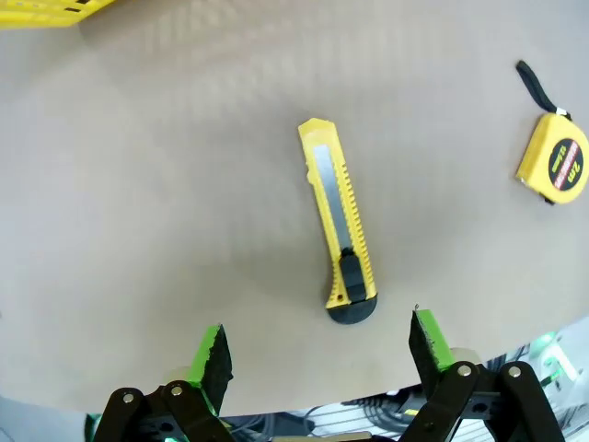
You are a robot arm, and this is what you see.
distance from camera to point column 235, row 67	7.6 in
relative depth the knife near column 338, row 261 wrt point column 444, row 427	5.8 in
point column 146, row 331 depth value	10.2 in
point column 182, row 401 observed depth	3.6 in
